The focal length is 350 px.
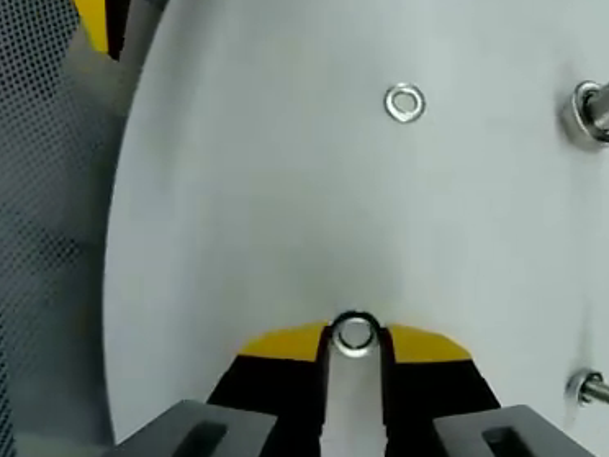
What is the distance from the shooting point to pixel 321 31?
15.4cm

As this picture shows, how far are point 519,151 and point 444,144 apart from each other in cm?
3.9

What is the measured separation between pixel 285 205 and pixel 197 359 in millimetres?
81

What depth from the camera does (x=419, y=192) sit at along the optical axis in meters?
0.141

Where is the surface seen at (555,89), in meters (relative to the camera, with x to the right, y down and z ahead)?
(0.132, -0.069, 0.137)

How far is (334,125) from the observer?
14.8 centimetres

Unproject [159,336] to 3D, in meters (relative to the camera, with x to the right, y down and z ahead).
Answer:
(-0.068, 0.052, 0.147)

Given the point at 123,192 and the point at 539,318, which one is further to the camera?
the point at 123,192

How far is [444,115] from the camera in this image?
0.143 metres

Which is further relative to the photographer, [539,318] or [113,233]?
[113,233]

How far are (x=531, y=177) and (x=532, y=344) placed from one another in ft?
0.257

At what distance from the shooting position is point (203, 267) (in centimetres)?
14.8

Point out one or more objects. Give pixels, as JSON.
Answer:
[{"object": "small silver ring washer", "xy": [356, 336]}]

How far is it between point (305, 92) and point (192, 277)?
9.8 cm

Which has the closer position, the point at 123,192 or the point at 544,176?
the point at 544,176

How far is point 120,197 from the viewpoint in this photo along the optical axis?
157 millimetres

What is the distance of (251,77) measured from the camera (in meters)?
0.155

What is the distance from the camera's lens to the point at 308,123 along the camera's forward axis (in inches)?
5.87
